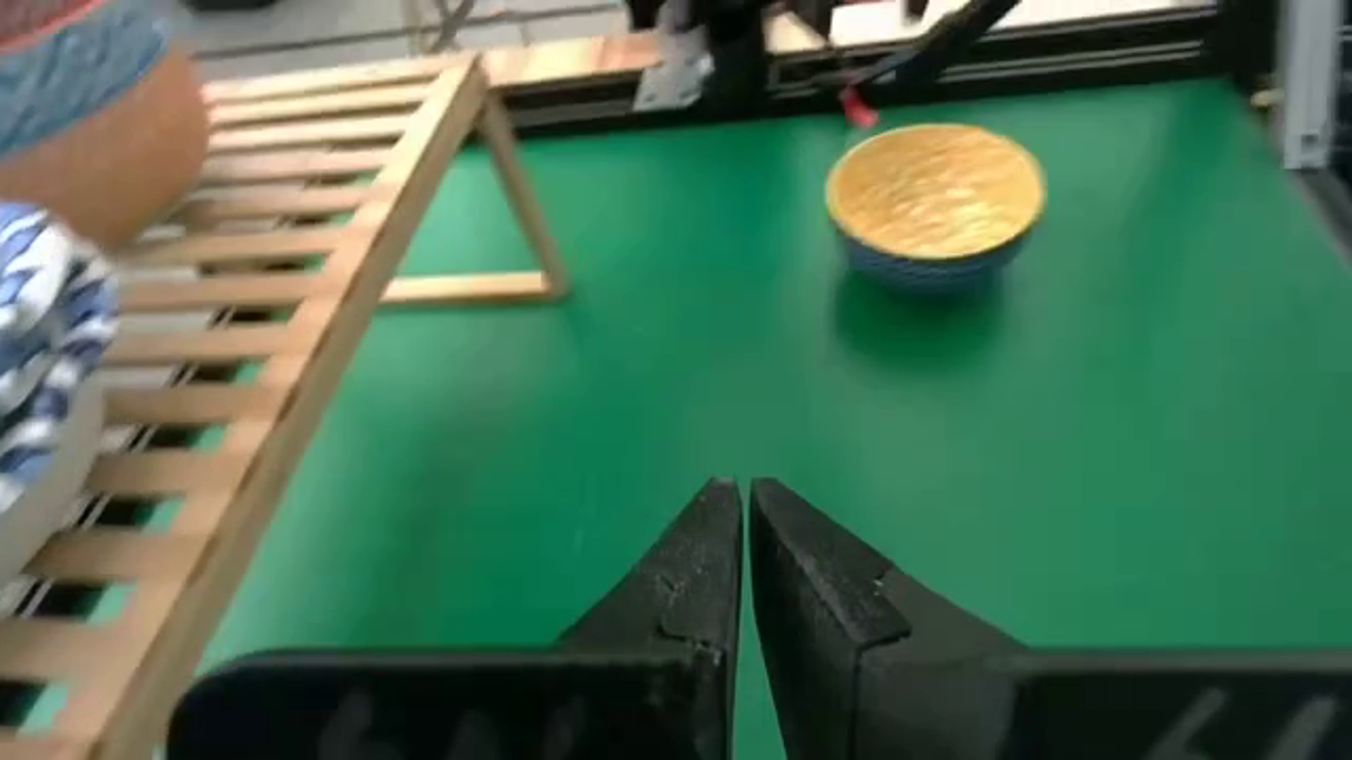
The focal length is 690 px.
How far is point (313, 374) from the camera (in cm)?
23.6
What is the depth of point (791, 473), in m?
0.369
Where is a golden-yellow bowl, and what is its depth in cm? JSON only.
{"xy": [936, 191], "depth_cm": 44.2}
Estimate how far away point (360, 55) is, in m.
2.893
